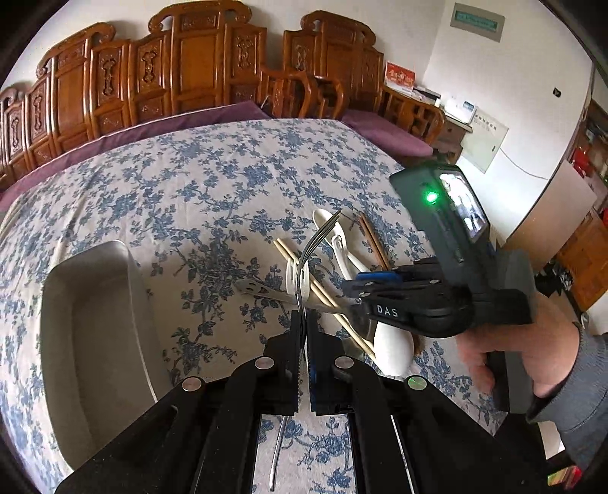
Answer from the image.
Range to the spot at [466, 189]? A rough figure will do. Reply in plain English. That's 5 in.
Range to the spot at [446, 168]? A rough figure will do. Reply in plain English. That's 5 in.
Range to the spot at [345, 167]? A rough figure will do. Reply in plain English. That's 17 in.
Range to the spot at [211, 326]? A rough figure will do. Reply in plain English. That's 8 in.
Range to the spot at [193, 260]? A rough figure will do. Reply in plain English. That's 10 in.
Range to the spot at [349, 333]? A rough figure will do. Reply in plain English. That's 9 in.
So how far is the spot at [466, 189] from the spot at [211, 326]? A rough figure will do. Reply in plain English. Close to 10 in.
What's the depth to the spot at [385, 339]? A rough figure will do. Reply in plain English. Roughly 8 in.
